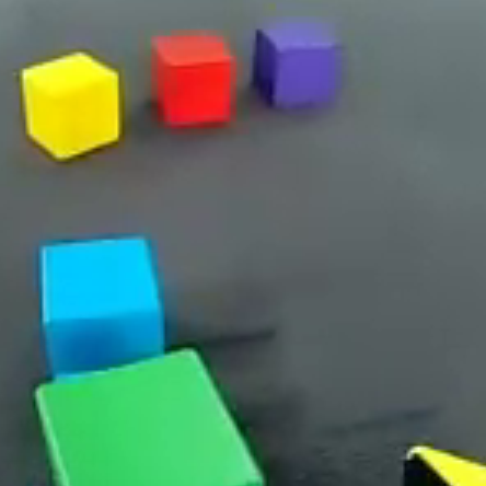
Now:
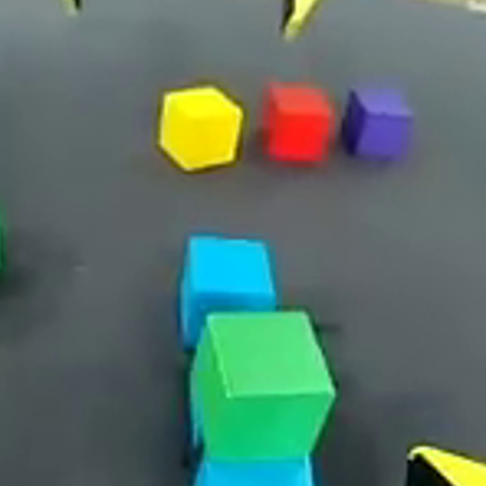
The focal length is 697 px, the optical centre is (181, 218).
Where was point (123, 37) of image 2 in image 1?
[0, 25]
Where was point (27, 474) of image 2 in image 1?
out of view
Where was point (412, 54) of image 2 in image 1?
out of view
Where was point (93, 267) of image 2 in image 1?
out of view
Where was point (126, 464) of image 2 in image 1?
out of view
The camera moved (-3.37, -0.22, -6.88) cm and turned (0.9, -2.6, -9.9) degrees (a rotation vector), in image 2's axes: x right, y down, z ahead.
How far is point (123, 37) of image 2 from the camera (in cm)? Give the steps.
Same point in image 1: (0, 25)
Lens distortion: too large to triangulate
Depth by eye ~ 48.4 cm
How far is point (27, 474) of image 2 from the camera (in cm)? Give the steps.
Same point in image 1: out of view, so can't triangulate
Depth by eye ~ 20.2 cm
